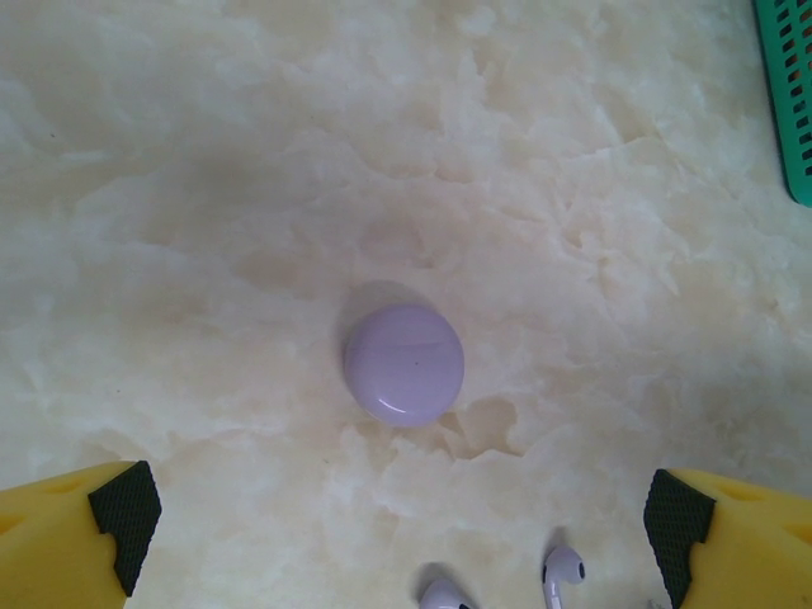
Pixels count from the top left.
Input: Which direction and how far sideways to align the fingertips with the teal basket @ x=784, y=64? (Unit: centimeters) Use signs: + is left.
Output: -25.0
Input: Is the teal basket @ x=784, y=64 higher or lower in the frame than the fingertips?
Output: higher
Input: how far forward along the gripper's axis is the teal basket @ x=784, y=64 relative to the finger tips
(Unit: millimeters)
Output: 293
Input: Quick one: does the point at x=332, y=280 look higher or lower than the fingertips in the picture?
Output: higher
